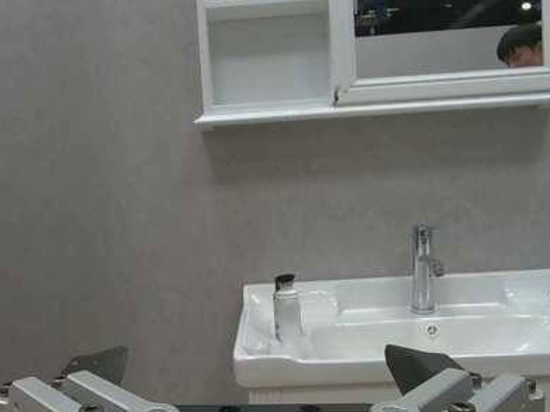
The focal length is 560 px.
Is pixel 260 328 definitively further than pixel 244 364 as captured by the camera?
Yes

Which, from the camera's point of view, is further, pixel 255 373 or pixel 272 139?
pixel 272 139

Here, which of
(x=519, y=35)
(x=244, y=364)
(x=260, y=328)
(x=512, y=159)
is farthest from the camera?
(x=512, y=159)

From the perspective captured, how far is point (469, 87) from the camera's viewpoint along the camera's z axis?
1182mm

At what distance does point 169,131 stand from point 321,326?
56.2cm

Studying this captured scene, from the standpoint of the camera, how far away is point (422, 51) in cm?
120.7

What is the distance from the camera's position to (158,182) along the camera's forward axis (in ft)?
4.219

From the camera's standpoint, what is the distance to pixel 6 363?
4.235 ft

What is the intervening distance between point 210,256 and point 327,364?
535mm

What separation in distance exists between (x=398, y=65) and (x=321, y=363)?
0.681 meters

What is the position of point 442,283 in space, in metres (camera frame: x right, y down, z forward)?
(0.379, 0.178, 1.286)

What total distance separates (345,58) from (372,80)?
73 mm

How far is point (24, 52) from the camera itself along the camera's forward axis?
4.157ft

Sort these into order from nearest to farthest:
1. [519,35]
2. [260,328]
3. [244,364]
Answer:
[244,364], [260,328], [519,35]

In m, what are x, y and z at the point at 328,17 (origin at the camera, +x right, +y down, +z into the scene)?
(0.118, -0.424, 1.275)

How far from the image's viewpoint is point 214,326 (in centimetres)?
130.3

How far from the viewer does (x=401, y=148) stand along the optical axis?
1.297 metres

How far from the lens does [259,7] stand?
121.0 cm

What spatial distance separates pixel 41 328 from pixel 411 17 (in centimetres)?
110.3

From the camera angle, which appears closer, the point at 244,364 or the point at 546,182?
the point at 244,364

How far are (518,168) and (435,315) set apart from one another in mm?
394

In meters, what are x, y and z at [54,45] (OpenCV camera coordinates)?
(-0.518, -0.376, 1.268)

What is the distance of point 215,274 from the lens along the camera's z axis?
1298 millimetres
